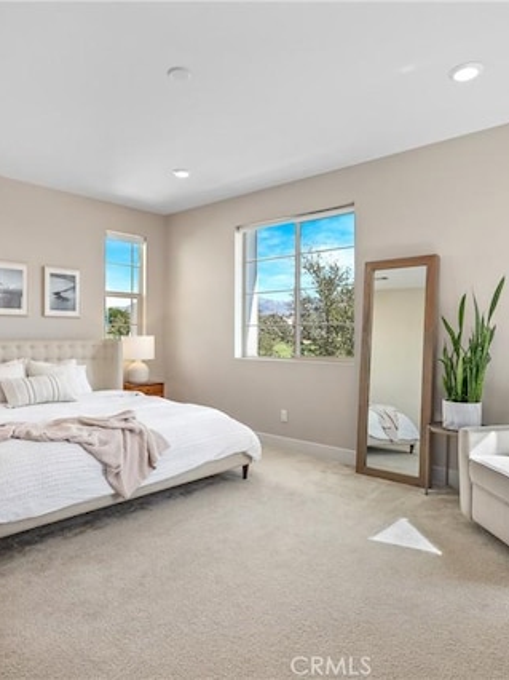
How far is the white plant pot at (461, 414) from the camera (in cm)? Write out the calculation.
Edge pixels: (441, 413), (482, 413)
Actual size ≈ 28.3 cm
Size in the image = 482 - 441 = 41 px
Focal length ≈ 460 px
Depth = focal length · actual size / size in the image = 460 · 28.3 / 41 = 317.5 cm
